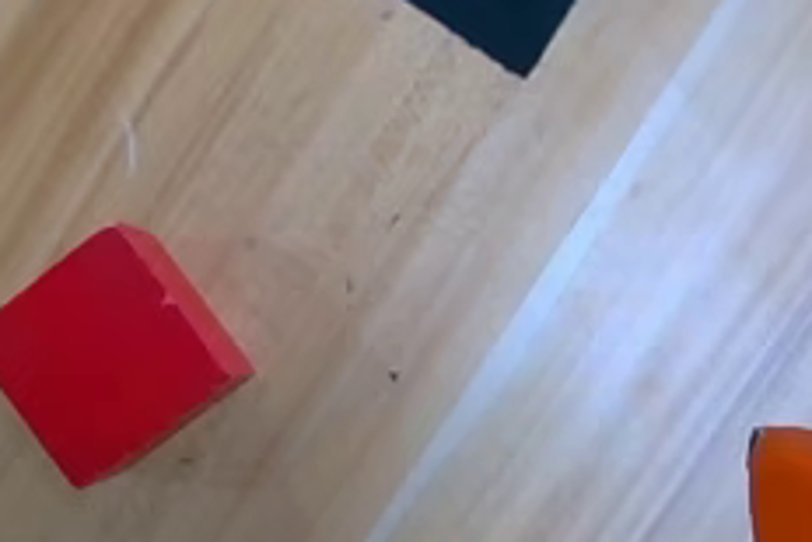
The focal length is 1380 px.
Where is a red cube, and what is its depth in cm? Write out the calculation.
Location: (110, 351)
Endpoints: (48, 271), (169, 435)
Size in pixels = √((169 - 48)² + (435 - 271)²) = 204 px
True size ≈ 4.1 cm
Distance = focal length · true size / size in pixels = 1380 · 4.1 / 204 = 27.7 cm
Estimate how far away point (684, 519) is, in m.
0.31
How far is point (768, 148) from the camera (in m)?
0.30
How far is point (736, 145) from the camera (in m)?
0.30
